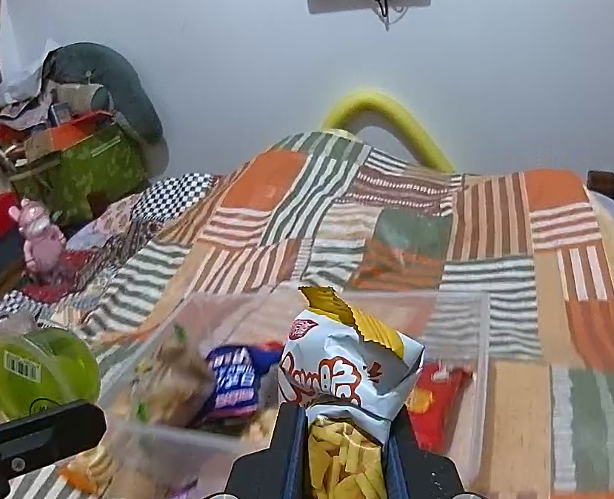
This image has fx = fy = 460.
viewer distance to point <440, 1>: 131 cm.
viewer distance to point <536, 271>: 53 cm.
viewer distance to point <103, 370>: 44 cm.
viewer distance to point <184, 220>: 84 cm.
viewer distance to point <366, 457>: 10 cm.
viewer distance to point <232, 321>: 42 cm.
